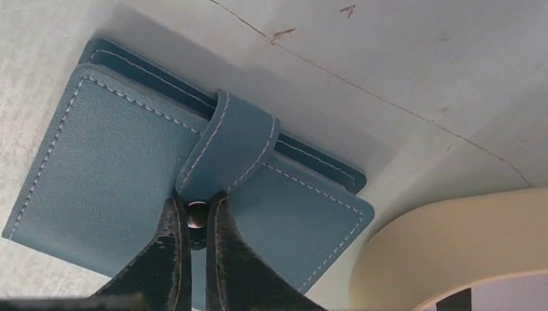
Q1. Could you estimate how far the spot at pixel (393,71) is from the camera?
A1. 15.2 centimetres

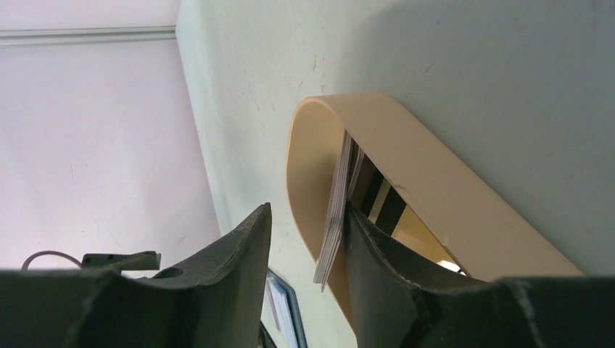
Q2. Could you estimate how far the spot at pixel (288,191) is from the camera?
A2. 20.6 centimetres

